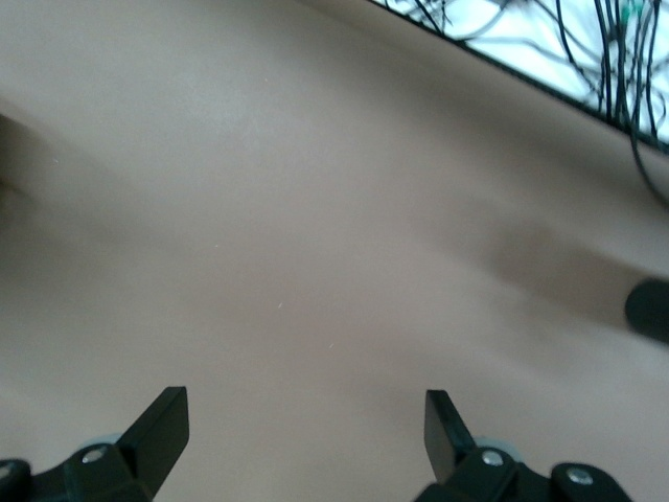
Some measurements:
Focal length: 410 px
In this picture, how far from the camera is the point at [245, 42]? [centimetres] Leave out the unit. -> 58
What depth does the camera see the point at [144, 143] at? [centimetres] Leave out the unit. -> 60
Estimate the camera's range to the point at [499, 23]. [centimetres] Leave out the unit. -> 56
depth from camera for the point at [100, 174]
[centimetres] Leave out the unit. -> 61
What distance is the point at [268, 304] from the camera at? [centimetres] Leave out the unit. -> 61
camera to the point at [405, 68] distance pls
[centimetres] Leave out the unit. -> 58
Is the point at [333, 282] less than 100 cm away from where the picture was taken? -> Yes.
